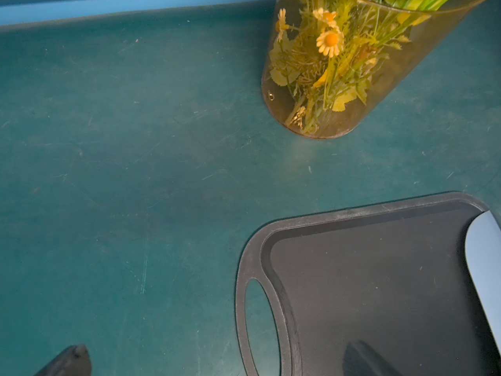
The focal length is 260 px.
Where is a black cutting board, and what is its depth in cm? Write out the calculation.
Pixel: (362, 273)
Opposite edges: (238, 333), (478, 302)
Apparent size = √((478 − 238)² + (333 − 302)²) = 242 px
Real size ≈ 25.4 cm
Distance = focal length × real size ÷ apparent size = 260 × 25.4 ÷ 242 = 27.3 cm
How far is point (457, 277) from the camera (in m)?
0.281
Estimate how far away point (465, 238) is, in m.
0.292
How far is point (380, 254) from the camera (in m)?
0.285
